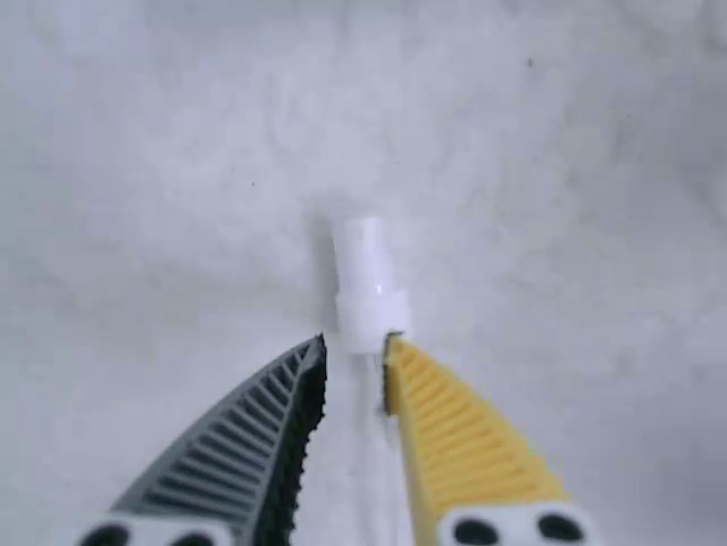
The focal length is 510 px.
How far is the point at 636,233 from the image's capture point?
163 millimetres

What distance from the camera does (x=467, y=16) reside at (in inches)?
5.99

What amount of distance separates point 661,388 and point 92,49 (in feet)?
0.69

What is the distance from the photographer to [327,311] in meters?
0.17

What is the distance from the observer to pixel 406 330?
16.5 centimetres

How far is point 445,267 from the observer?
0.544ft

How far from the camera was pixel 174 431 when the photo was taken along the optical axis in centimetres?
18.0

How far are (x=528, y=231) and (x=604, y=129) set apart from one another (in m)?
0.04

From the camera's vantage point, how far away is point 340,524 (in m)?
0.18

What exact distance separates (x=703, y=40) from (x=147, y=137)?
171 mm

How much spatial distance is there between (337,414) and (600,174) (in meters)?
0.12

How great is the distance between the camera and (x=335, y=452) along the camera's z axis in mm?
179

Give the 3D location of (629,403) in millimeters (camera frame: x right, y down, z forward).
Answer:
(89, 43, 173)

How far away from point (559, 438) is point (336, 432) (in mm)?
76

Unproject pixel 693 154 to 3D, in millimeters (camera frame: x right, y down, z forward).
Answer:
(101, -37, 158)

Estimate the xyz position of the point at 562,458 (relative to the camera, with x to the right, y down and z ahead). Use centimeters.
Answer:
(6.8, 6.3, 17.7)

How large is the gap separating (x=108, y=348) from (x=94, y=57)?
0.09 m

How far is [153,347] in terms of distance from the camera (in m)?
0.17
